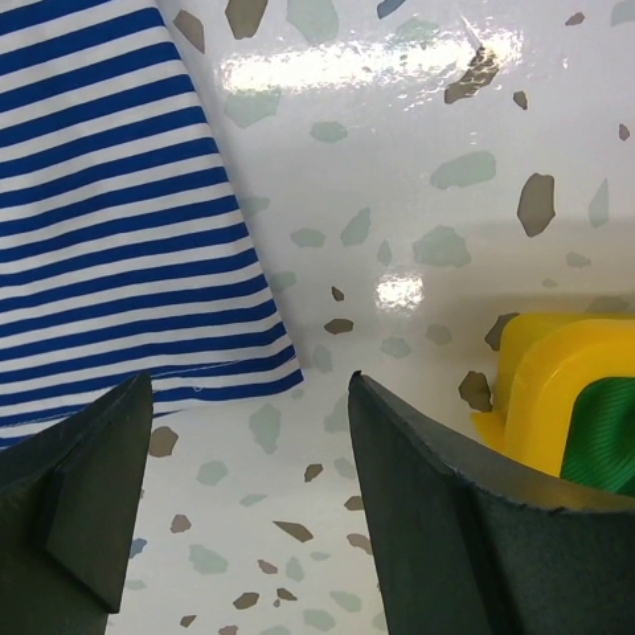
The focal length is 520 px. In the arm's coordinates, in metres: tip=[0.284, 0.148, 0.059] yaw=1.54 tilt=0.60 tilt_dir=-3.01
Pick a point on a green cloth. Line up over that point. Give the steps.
Green cloth: pixel (615, 453)
Going straight down, the gripper lands at: (263, 338)
Gap right in the image: about 0.114 m
Gap up in the image: about -0.024 m
Image right, in the arm's axes = (cos(yaw), sin(yaw)) = (cos(1.54), sin(1.54)) = (0.031, 1.000)
Image up, in the arm's axes = (-sin(yaw), cos(yaw)) = (-1.000, 0.031)
Move = gap right * image right + gap up * image up = 0.114 * (0.031, 1.000) + (-0.024) * (-1.000, 0.031) = (0.028, 0.113) m
New position = tip + move = (0.284, 0.148) + (0.028, 0.113) = (0.312, 0.261) m
Distance to move = sqrt(0.028^2 + 0.113^2) = 0.116 m
Lined up to begin with (within 0.02 m)? 0.116 >= 0.02, so no
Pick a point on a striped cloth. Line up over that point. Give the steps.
Striped cloth: pixel (36, 244)
Going straight down, the gripper lands at: (263, 338)
Gap right in the image: about -0.083 m
Gap up in the image: about 0.033 m
Image right, in the arm's axes = (cos(yaw), sin(yaw)) = (cos(1.54), sin(1.54)) = (0.031, 1.000)
Image up, in the arm's axes = (-sin(yaw), cos(yaw)) = (-1.000, 0.031)
Move = gap right * image right + gap up * image up = -0.083 * (0.031, 1.000) + 0.033 * (-1.000, 0.031) = (-0.036, -0.082) m
New position = tip + move = (0.284, 0.148) + (-0.036, -0.082) = (0.248, 0.066) m
Distance to move = sqrt((-0.036)^2 + (-0.082)^2) = 0.090 m
Lined up to begin with (within 0.02 m)? 0.090 >= 0.02, so no
